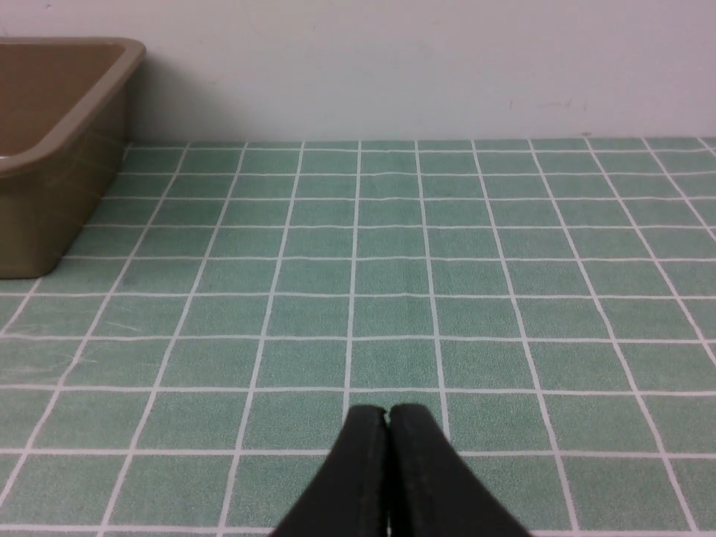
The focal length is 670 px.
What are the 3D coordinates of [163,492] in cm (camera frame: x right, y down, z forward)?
(-8.3, 9.6, 29.1)

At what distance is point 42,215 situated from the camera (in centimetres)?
40.1

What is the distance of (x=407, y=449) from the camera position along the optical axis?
0.317 ft

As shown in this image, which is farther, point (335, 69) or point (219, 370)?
point (335, 69)

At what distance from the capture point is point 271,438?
313mm

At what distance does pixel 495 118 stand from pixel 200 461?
388mm

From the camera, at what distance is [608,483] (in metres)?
0.290

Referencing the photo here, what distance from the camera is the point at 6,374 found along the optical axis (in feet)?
1.153

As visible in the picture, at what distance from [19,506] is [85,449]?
35mm

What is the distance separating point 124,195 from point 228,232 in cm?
10.1

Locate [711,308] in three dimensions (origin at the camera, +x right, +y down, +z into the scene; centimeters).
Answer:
(20.4, 2.3, 38.9)

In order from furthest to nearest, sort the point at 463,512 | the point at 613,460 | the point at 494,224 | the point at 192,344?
the point at 494,224 > the point at 192,344 > the point at 613,460 > the point at 463,512

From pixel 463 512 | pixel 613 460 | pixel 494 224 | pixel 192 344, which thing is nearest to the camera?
pixel 463 512

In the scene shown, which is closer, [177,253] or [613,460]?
[613,460]

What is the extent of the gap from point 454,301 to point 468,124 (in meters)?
0.229

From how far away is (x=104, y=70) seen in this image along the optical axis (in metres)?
0.507

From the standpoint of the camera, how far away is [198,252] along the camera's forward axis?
44.4 cm

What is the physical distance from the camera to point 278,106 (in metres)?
0.563

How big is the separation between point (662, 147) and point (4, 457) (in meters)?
0.519

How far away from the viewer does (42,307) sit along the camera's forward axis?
39.7cm

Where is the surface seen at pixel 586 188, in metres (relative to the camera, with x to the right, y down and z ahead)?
(0.171, -0.060, 0.508)

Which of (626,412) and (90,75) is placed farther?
(90,75)

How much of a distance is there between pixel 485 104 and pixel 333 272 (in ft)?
0.757
